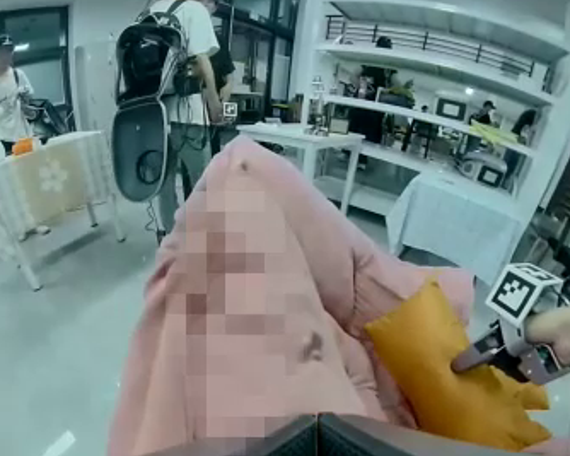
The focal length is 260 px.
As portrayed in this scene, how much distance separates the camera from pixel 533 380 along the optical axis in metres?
0.21

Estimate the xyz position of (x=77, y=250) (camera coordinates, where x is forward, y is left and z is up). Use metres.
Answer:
(1.739, 1.590, -0.088)

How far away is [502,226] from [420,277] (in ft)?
3.04

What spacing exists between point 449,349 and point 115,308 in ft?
5.12

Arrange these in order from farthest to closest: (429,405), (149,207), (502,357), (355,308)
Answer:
1. (149,207)
2. (355,308)
3. (429,405)
4. (502,357)

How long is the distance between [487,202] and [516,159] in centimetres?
131.1

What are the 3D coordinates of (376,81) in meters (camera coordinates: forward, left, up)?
(2.298, -0.812, 1.423)

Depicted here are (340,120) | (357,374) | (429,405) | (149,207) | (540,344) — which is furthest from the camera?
(149,207)

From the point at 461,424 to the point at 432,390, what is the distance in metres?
0.08

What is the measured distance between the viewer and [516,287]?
260mm

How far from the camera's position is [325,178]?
284.4cm

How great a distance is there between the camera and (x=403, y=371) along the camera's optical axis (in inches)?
14.67

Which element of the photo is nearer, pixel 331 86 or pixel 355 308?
pixel 355 308

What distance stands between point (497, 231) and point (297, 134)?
121.7 centimetres

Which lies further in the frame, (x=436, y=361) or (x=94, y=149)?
(x=94, y=149)

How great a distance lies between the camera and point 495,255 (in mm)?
1097

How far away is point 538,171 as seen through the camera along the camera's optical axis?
1624mm

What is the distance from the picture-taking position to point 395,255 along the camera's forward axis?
1.49m

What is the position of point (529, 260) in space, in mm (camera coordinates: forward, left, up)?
(1731, -2187, -164)

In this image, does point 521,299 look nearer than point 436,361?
Yes

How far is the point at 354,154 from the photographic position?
6.742ft

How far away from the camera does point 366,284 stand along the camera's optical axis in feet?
1.75

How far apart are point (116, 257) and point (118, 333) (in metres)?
0.72
